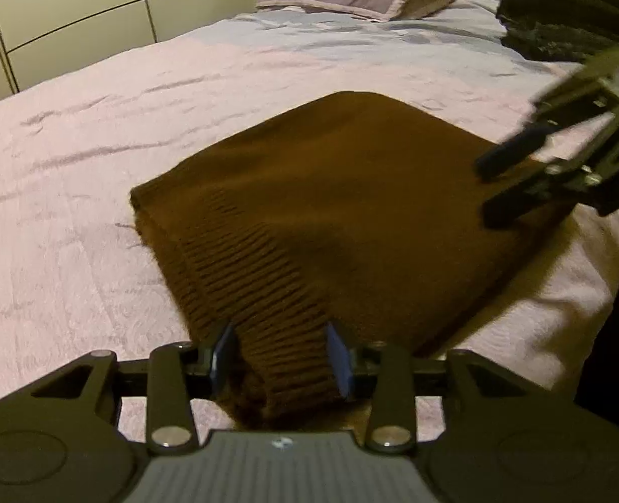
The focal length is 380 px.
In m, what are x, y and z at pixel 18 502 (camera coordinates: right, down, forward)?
(-0.045, 0.041, 0.036)

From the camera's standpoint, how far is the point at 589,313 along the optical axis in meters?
0.175

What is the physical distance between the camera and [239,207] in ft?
0.784

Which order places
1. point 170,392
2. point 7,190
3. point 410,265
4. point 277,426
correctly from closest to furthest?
point 170,392 < point 277,426 < point 410,265 < point 7,190

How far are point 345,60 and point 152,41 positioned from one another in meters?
1.840

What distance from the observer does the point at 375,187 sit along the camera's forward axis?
249mm

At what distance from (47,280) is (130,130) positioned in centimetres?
31.5

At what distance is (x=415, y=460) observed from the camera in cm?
6.0

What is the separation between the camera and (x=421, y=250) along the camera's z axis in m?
0.199

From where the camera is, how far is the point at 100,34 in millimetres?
1666

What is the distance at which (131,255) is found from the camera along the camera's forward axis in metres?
0.242

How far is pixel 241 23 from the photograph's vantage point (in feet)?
3.819

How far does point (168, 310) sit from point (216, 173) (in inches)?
5.12

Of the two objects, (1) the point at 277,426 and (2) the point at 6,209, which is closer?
(1) the point at 277,426

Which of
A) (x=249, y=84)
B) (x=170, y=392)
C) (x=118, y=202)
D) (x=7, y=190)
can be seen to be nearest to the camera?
(x=170, y=392)

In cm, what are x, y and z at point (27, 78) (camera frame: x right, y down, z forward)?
(-158.6, -97.7, 152.6)

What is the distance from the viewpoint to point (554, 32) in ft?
1.878

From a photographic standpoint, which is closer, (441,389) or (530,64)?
(441,389)

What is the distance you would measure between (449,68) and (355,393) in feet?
1.987

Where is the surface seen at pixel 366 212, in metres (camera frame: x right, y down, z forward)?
(0.035, -0.024, 0.229)

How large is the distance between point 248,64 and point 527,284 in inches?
26.00

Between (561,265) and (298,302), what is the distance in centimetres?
17.1

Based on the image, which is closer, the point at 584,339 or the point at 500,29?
the point at 584,339
